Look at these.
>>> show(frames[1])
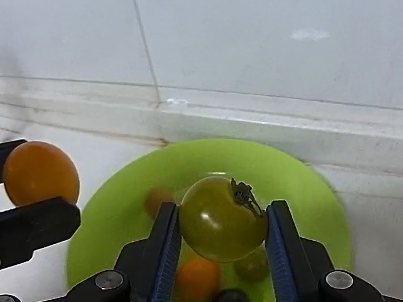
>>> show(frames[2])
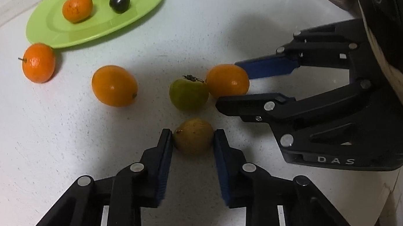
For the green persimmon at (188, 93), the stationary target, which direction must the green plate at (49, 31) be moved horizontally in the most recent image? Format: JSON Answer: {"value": "right"}
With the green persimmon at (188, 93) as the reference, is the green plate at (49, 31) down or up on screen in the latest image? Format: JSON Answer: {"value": "up"}
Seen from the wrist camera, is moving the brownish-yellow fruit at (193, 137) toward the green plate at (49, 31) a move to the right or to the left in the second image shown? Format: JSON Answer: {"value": "left"}
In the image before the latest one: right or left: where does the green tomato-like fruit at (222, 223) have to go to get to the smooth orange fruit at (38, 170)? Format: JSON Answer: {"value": "left"}
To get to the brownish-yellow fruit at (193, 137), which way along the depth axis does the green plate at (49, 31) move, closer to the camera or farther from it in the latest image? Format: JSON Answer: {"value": "closer"}
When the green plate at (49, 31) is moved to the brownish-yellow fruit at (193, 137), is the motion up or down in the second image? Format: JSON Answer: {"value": "down"}
